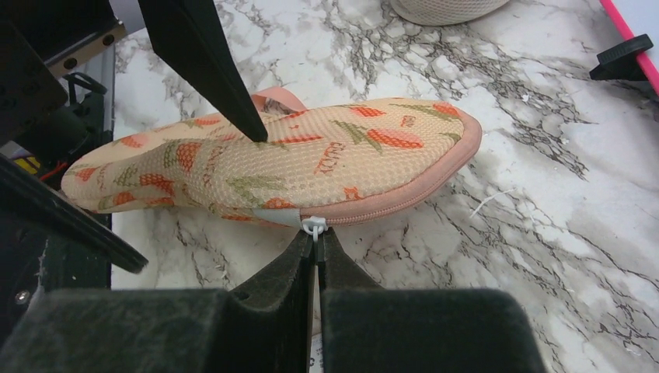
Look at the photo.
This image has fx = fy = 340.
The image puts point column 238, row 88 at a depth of 14.5 cm.
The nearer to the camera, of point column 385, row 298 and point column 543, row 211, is point column 385, row 298.
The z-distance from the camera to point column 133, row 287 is 27.8 cm.
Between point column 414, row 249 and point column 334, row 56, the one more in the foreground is point column 414, row 249.
